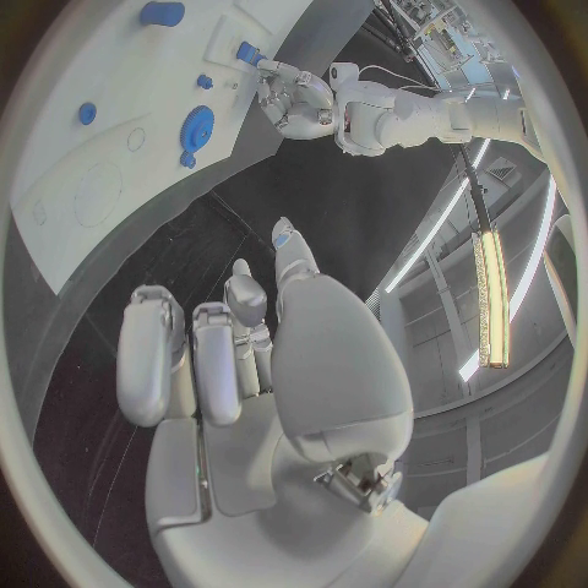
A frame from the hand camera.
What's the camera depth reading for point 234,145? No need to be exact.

Point 234,145 has a depth from the camera of 322 mm.

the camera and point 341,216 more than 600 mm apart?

Yes

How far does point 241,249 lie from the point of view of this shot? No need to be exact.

The camera sees point 241,249 at a depth of 951 mm.

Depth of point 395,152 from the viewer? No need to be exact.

Relative to the camera, point 395,152 sits at a depth of 804 mm.

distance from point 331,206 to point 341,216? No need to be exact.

Measured point to point, point 331,206 and point 341,216 are 92 mm apart.

